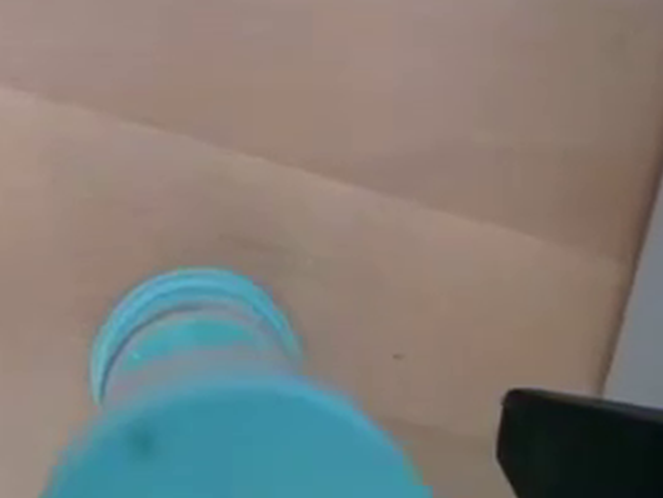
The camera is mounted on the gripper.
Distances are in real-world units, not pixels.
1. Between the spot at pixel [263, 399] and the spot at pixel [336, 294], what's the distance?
The spot at pixel [263, 399] and the spot at pixel [336, 294] sit about 10.3 centimetres from each other.
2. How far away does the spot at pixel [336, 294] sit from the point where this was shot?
The spot at pixel [336, 294] appears at a camera distance of 18.0 centimetres.
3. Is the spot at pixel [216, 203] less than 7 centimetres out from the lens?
no
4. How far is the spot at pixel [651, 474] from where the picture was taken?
The estimated depth of the spot at pixel [651, 474] from the camera is 9.0 centimetres.
